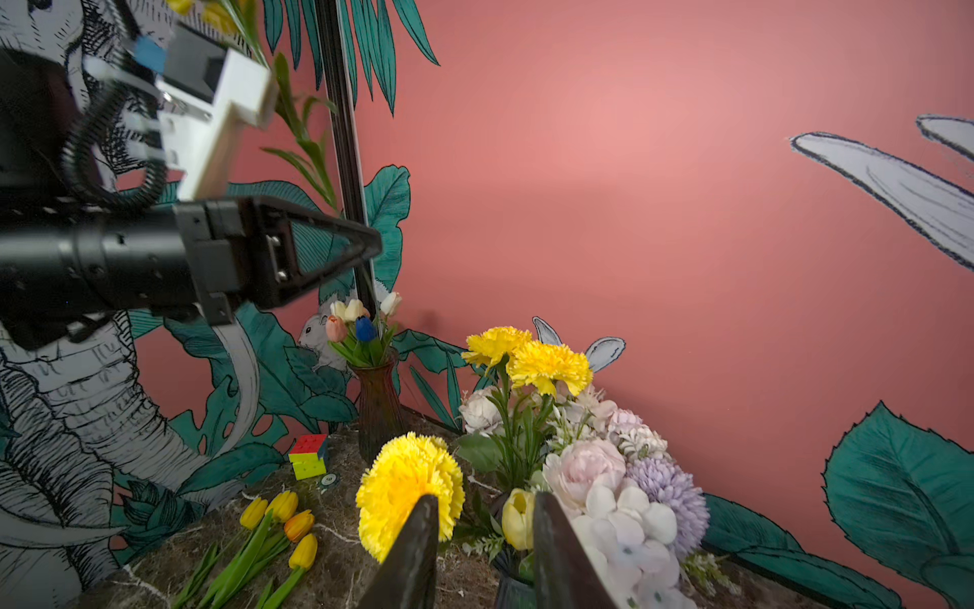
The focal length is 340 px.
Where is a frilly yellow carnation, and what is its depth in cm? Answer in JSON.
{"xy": [498, 341], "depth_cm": 32.9}
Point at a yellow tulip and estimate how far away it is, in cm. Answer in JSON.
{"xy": [519, 508], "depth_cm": 24.0}
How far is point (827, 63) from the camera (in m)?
0.369
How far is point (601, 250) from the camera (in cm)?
54.7
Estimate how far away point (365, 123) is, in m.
0.745
